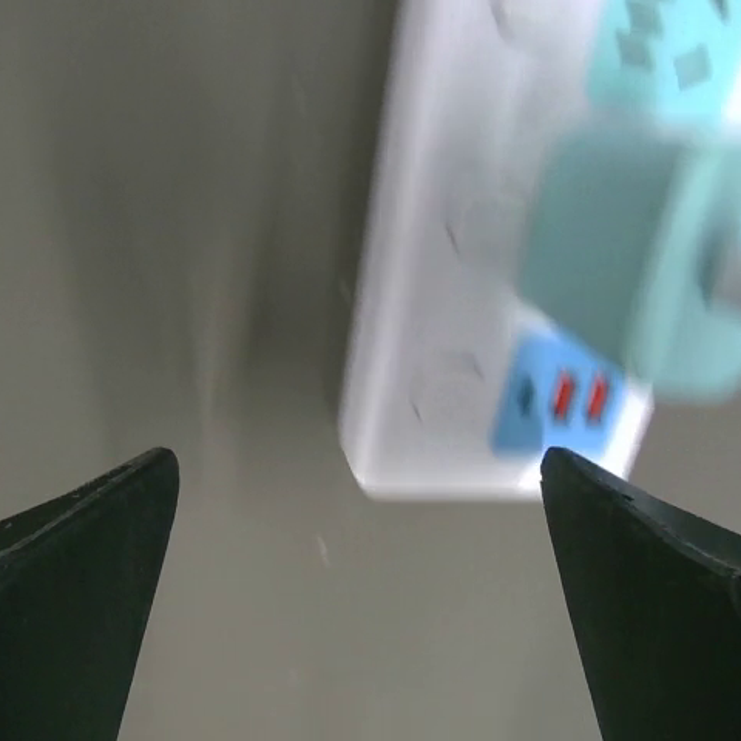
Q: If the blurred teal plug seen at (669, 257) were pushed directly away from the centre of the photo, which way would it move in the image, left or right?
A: right
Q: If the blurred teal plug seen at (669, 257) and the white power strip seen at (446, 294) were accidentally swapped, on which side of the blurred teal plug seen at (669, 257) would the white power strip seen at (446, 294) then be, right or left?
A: right
